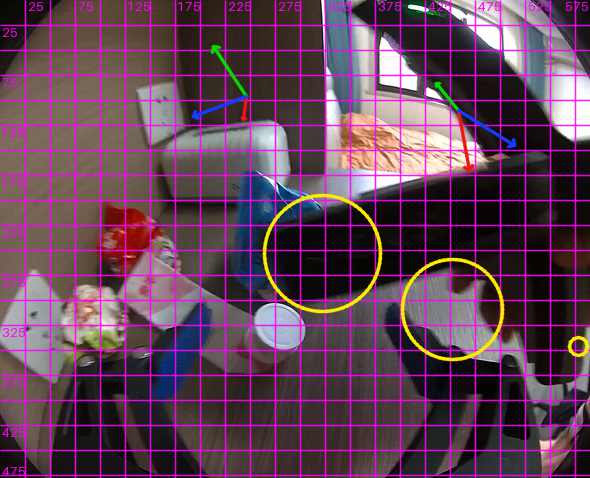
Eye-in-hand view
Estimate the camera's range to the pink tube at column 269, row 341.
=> That's 11.2 centimetres.
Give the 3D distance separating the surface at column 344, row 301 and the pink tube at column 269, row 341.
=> It comes to 8.4 centimetres.
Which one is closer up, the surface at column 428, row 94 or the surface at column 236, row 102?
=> The surface at column 236, row 102 sits closer.
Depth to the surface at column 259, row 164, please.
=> The camera is 24.7 centimetres from the surface at column 259, row 164.
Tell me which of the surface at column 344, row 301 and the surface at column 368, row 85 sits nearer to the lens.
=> The surface at column 344, row 301 is in front.
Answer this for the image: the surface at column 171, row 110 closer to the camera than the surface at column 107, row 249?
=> no
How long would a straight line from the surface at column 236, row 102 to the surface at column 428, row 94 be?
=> Around 250.6 centimetres.
